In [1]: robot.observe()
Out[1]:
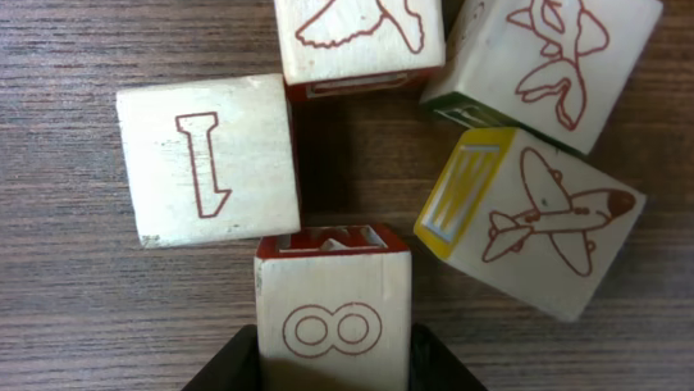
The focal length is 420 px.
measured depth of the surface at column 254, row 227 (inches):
3.0
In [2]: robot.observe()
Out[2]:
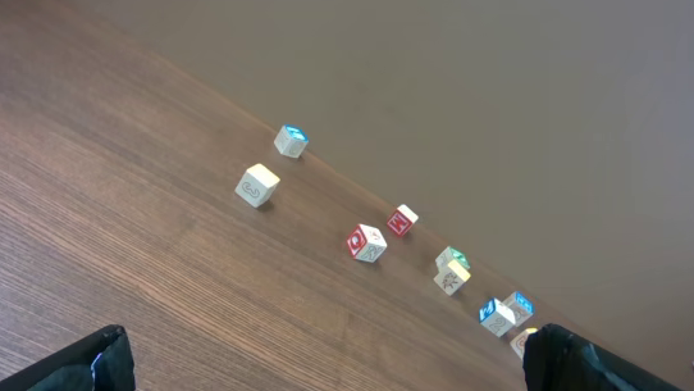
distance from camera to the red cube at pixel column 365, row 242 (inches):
18.1
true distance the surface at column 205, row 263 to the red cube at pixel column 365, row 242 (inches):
7.3
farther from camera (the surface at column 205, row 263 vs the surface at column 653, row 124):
surface at column 653, row 124
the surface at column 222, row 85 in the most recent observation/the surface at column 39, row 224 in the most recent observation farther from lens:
surface at column 222, row 85 in the most recent observation
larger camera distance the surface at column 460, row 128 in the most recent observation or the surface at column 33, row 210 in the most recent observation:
surface at column 460, row 128 in the most recent observation
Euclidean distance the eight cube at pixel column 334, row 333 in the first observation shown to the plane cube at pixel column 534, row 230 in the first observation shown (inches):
1.7
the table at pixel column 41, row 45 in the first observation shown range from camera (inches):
3.8
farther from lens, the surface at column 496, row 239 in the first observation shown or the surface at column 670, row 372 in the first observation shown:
surface at column 670, row 372 in the first observation shown
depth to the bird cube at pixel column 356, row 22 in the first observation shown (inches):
2.9
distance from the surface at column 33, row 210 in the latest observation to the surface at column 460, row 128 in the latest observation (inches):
19.7
